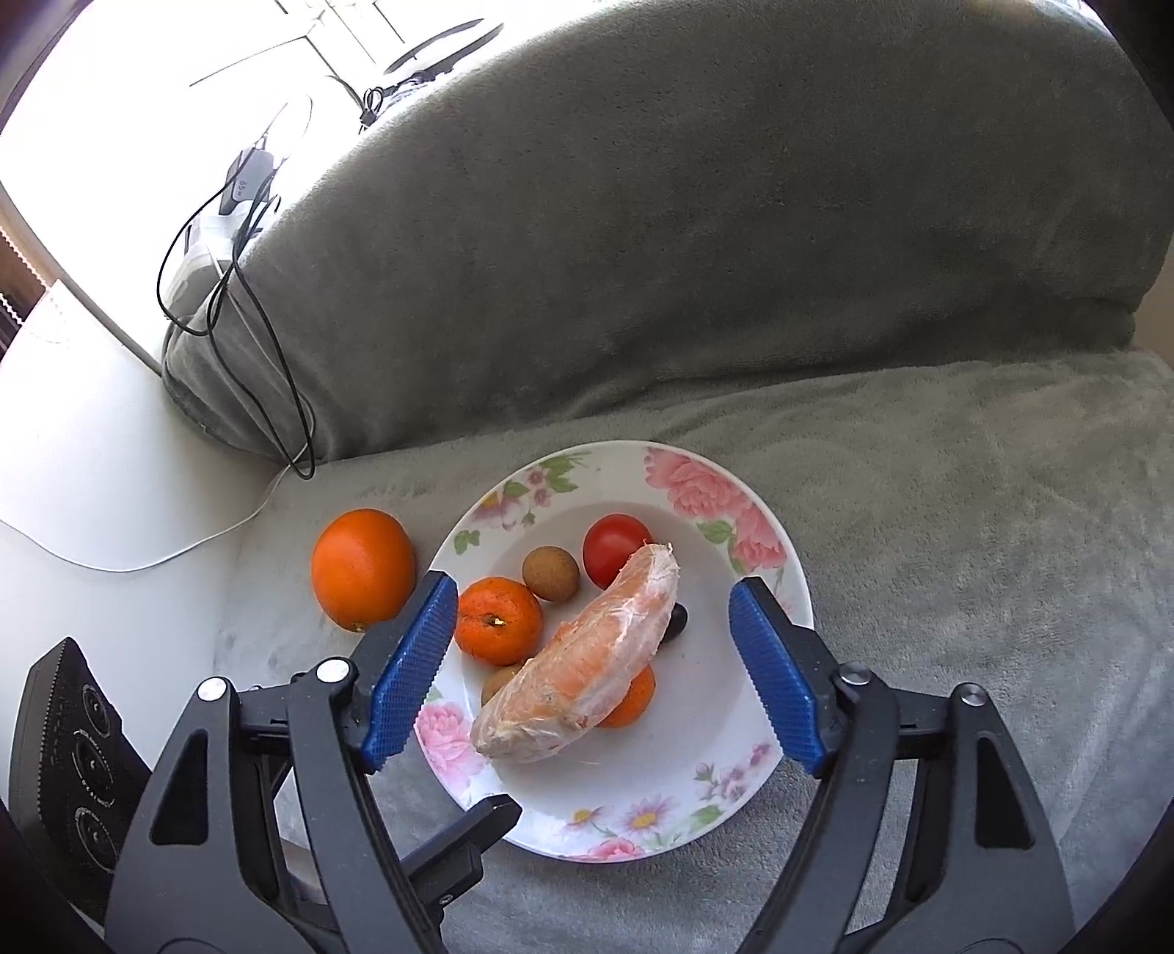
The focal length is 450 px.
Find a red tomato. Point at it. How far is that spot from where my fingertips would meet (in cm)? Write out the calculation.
Where the fingertips would meet: pixel (594, 589), depth ≈ 12.9 cm
Red tomato: pixel (613, 538), depth ≈ 18.0 cm
Forward = object depth - fingertip depth = 18.0 - 12.9 = 5.1 cm
Right of the fingertips ≈ 0.8 cm
Down from the fingertips ≈ -0.7 cm
Straight-line distance = sqrt(forward^2 + right^2 + down^2) = sqrt(5.1^2 + 0.8^2 + (-0.7)^2) = 5.2 cm
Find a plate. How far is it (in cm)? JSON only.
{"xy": [642, 789], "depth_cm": 13.4}
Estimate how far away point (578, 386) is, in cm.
27.6
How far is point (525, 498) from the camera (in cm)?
21.7
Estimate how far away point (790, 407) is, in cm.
20.6
